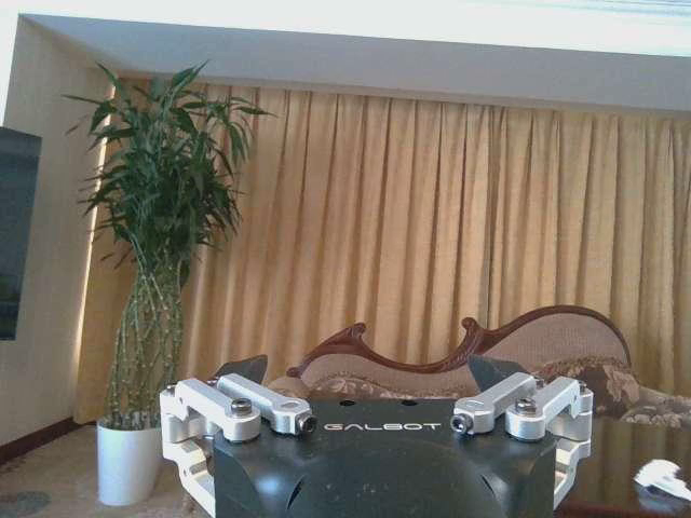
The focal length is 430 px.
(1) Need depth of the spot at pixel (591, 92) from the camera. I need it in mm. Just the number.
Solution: 2394
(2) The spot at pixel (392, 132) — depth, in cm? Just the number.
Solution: 279.5
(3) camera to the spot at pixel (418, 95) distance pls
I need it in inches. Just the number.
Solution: 107.2
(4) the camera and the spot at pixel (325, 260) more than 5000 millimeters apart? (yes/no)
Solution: no
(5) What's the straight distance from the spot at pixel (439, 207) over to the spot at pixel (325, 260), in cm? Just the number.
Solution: 81.1
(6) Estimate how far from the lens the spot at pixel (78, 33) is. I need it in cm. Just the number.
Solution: 223.1
